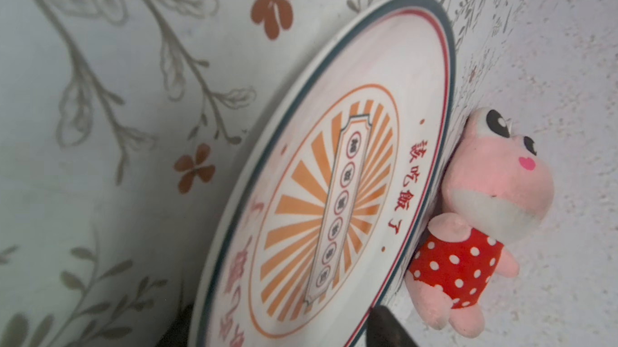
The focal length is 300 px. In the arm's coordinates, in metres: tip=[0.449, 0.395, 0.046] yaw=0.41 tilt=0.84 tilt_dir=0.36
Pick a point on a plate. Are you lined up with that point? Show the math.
Plate: pixel (318, 229)
Going straight down, the gripper lands at: (253, 296)
Gap right in the image ≈ 0.038 m
Gap up in the image ≈ 0.001 m
Image right, in the arm's axes = (cos(yaw), sin(yaw)) = (cos(0.41), sin(0.41)) = (0.917, 0.399)
Image up, in the arm's axes = (-sin(yaw), cos(yaw)) = (-0.399, 0.917)
Move = gap right × image right + gap up × image up = 0.038 × (0.917, 0.399) + 0.001 × (-0.399, 0.917) = (0.034, 0.016) m
Target = tip + move = (0.449, 0.395) + (0.034, 0.016) = (0.483, 0.411) m
Distance to move = √(0.034² + 0.016²) = 0.038 m
Lined up (within 0.02 m)? 0.038 ≥ 0.02, so no
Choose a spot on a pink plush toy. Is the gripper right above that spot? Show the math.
Pink plush toy: pixel (496, 187)
Going straight down, the gripper lands at: (253, 296)
Gap right in the image ≈ 0.250 m
Gap up in the image ≈ -0.069 m, ignoring height (the point only appears above the landing spot because of the viewpoint)
Image right, in the arm's axes = (cos(yaw), sin(yaw)) = (cos(0.41), sin(0.41)) = (0.917, 0.399)
Image up, in the arm's axes = (-sin(yaw), cos(yaw)) = (-0.399, 0.917)
Move = gap right × image right + gap up × image up = 0.250 × (0.917, 0.399) + (-0.069) × (-0.399, 0.917) = (0.257, 0.036) m
Target = tip + move = (0.449, 0.395) + (0.257, 0.036) = (0.706, 0.431) m
Distance to move = √(0.257² + 0.036²) = 0.260 m
Lined up (within 0.02 m)? 0.260 ≥ 0.02, so no
